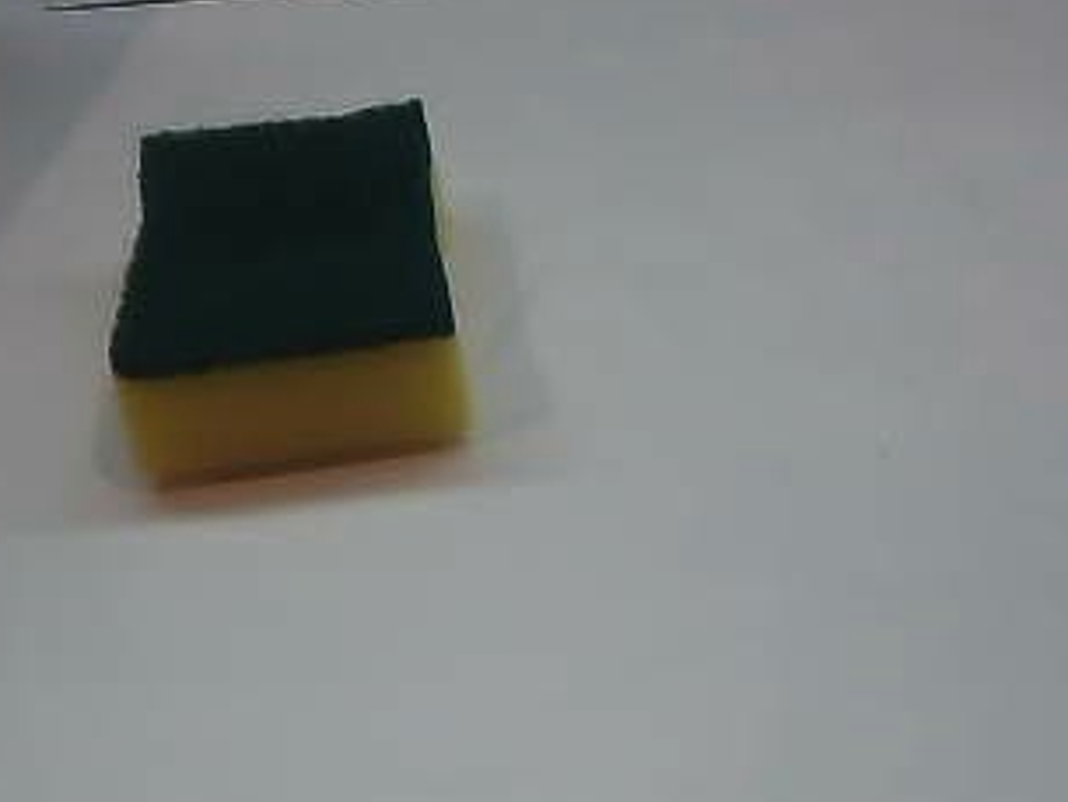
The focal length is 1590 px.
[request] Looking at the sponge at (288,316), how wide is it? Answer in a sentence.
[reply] For the sponge at (288,316), the width is 6.8 cm.
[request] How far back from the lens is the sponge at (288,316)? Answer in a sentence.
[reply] The estimated depth of the sponge at (288,316) from the camera is 32.1 cm.
